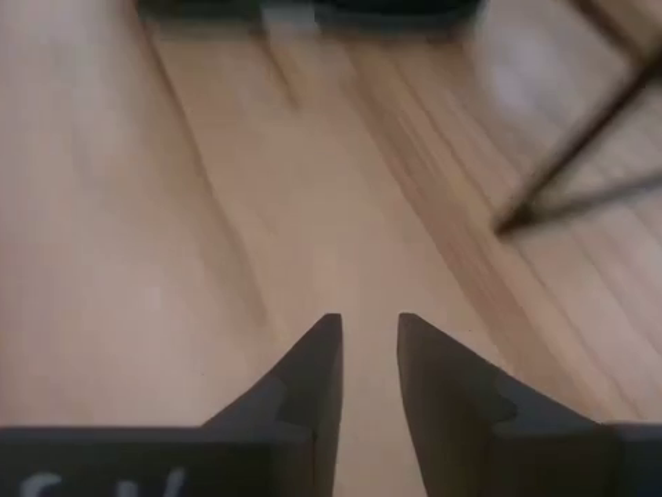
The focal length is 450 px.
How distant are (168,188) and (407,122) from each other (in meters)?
0.168

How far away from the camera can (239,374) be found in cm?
22.2

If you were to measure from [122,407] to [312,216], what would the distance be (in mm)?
143

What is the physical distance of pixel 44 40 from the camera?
1.056 ft

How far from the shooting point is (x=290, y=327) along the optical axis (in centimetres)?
23.6

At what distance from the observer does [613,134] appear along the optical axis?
33.2 centimetres

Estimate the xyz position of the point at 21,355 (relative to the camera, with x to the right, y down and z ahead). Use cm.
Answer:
(-15.1, 5.2, 21.7)

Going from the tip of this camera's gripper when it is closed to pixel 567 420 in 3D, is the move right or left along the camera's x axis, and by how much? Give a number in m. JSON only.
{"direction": "right", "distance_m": 0.021}

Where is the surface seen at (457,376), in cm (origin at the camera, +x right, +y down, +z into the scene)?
(2.1, 2.1, 7.3)

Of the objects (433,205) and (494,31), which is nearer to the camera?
(433,205)

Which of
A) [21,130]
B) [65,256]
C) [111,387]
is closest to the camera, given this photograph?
[111,387]

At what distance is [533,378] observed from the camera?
235mm

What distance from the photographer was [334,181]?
28.5 centimetres

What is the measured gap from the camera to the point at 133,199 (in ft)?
0.870

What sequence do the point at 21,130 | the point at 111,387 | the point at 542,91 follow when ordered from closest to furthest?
the point at 111,387 < the point at 21,130 < the point at 542,91

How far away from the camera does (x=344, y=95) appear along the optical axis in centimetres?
32.4

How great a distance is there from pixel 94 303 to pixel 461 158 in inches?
9.53

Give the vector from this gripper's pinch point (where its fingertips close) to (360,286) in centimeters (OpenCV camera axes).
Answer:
(0.6, 0.2, 14.3)

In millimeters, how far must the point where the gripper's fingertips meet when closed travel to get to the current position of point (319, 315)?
134

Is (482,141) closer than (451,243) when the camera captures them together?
No

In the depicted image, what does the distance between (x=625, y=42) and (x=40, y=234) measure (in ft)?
1.569

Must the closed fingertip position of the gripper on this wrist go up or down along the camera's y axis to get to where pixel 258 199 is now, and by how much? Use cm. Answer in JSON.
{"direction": "up", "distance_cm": 4.9}

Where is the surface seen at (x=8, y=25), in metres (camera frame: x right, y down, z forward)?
(-0.235, -0.163, 0.326)

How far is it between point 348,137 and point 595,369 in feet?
0.669

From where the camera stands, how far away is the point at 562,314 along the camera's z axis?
0.837 ft

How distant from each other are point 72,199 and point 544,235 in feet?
0.943

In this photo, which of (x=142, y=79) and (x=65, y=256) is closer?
(x=65, y=256)
